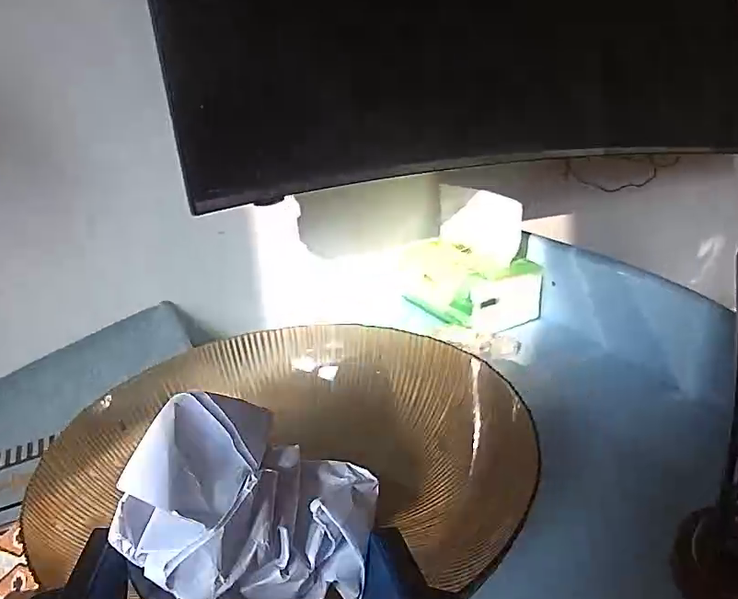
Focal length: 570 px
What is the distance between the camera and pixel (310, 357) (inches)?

15.3 in, roughly.

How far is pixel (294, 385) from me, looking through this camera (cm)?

Roughly 37.9 cm from the viewpoint.

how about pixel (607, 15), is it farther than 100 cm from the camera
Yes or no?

no

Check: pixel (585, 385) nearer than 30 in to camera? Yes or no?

yes

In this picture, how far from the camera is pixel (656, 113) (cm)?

Close to 64.8 cm.

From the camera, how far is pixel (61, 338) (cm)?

I'd say 47.6 cm.

